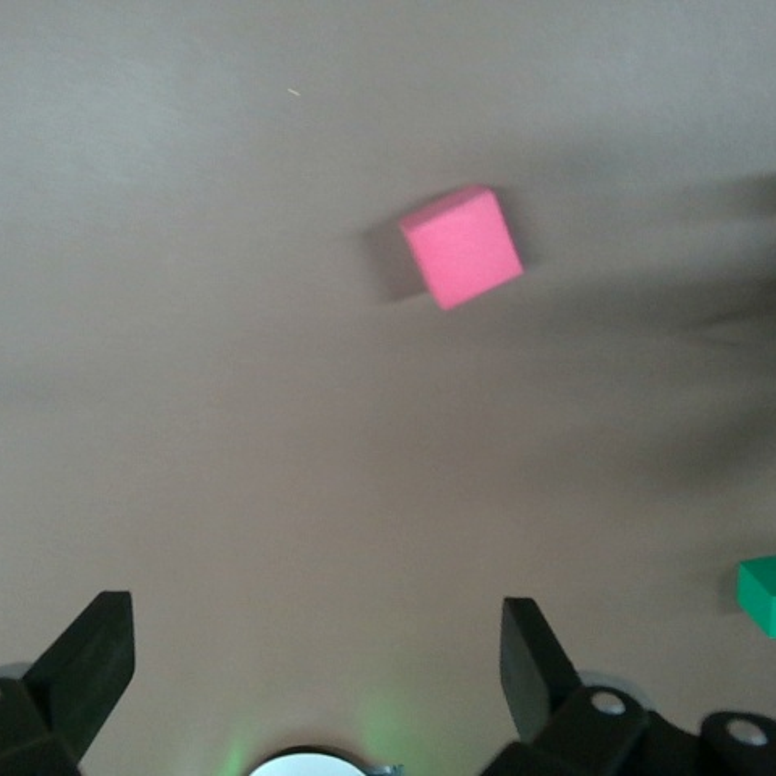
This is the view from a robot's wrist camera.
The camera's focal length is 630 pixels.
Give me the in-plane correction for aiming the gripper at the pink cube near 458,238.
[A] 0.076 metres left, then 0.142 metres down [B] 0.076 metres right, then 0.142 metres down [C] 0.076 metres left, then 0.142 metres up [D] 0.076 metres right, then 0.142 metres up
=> [D] 0.076 metres right, then 0.142 metres up
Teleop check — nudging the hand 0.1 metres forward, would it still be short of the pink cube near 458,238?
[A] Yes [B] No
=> [A] Yes
